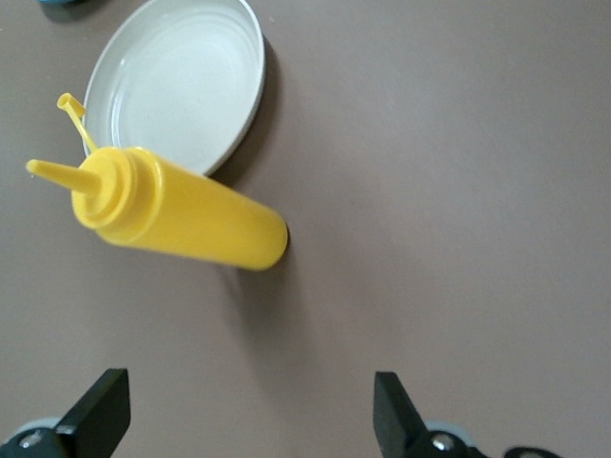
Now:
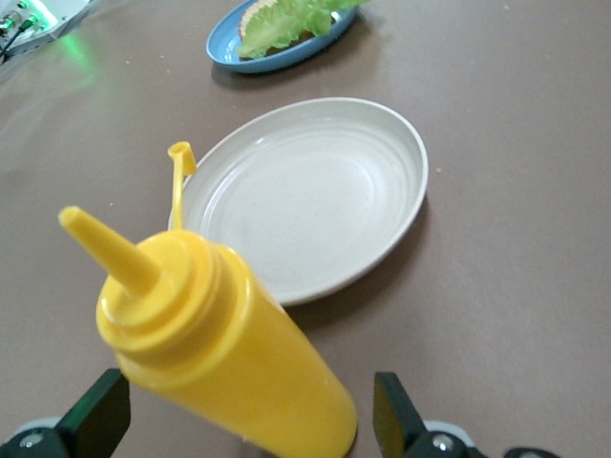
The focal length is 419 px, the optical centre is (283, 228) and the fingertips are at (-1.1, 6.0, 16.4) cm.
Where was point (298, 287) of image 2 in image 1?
[210, 161]
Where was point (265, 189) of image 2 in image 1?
[149, 100]
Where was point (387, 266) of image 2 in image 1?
[263, 112]
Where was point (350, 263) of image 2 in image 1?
[236, 123]
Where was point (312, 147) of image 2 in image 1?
[168, 45]
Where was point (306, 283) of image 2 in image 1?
[214, 155]
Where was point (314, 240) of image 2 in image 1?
[206, 120]
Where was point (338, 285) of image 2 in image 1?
[234, 145]
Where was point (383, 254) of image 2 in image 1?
[254, 105]
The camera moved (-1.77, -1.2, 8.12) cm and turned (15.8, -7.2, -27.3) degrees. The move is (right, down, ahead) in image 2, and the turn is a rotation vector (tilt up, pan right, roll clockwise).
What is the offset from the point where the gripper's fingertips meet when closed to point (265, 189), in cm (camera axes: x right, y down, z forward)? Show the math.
In image 1: (149, 100)
Lens distortion: small
Without the rotation = (149, 100) rotated by (-15.8, 7.2, 27.3) degrees = (251, 186)
Shift in x = 251 − 265 = -14 px
Pixels from centre = 251 − 283 = -32 px
Depth = (focal length × move right − pixels from centre × move ahead) / shift = (419 × (-1.77) − (-32) × 8.12) / (-14) = (-741.63 − (-259.84)) / (-14) = -481.79 / (-14) = 34.4 cm
Right of the camera = (x − centre x) × depth / focal length = (265 − 283) × 34.4 / 419 = -1.5 cm
Down from the camera = (y − centre y) × depth / focal length = (189 − 228) × 34.4 / 419 = -3.2 cm
Offset = (right, down, depth) − fingertips = (-1.5, -3.2, 34.4) − (-1.1, 6.0, 16.4) = (-0.4, -9.2, 18.0) cm
Between the fingers? no
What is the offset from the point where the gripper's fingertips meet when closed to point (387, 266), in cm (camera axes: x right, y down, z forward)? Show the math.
In image 1: (263, 112)
Lens distortion: small
Without the rotation = (263, 112) rotated by (-15.8, 7.2, 27.3) degrees = (341, 242)
Shift in x = 341 − 387 = -46 px
Pixels from centre = 341 − 283 = 58 px
Depth = (focal length × move right − pixels from centre × move ahead) / shift = (419 × (-1.77) − 58 × 8.12) / (-46) = (-741.63 − 470.96) / (-46) = -1212.59 / (-46) = 26.4 cm
Right of the camera = (x − centre x) × depth / focal length = (387 − 283) × 26.4 / 419 = 6.6 cm
Down from the camera = (y − centre y) × depth / focal length = (266 − 228) × 26.4 / 419 = 2.4 cm
Offset = (right, down, depth) − fingertips = (6.6, 2.4, 26.4) − (-1.1, 6.0, 16.4) = (7.7, -3.6, 10.0) cm
Between the fingers? no
